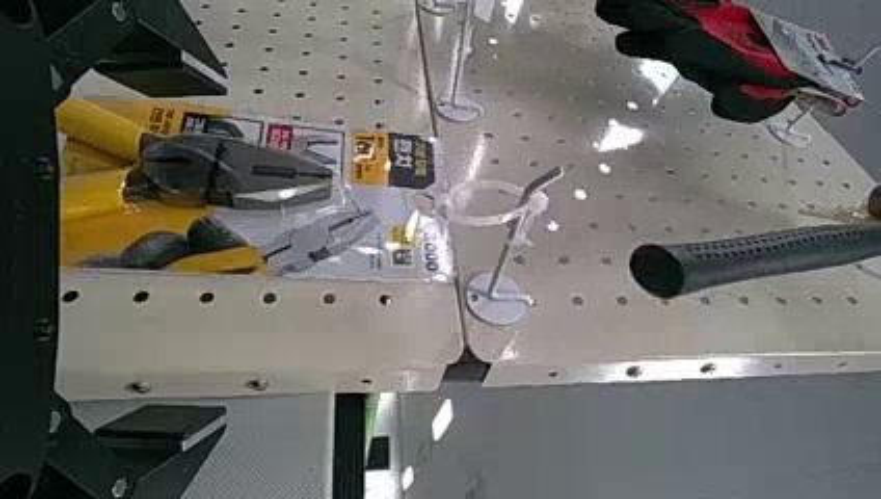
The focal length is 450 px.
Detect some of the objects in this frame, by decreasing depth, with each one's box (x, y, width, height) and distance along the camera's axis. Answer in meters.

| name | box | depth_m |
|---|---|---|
| metal display hook | [767, 89, 83, 59] | 0.423 |
| metal display hook | [436, 0, 48, 123] | 0.351 |
| red black work glove | [596, 0, 214, 123] | 0.290 |
| metal display hook | [447, 166, 118, 160] | 0.246 |
| black tool handle | [630, 222, 251, 77] | 0.151 |

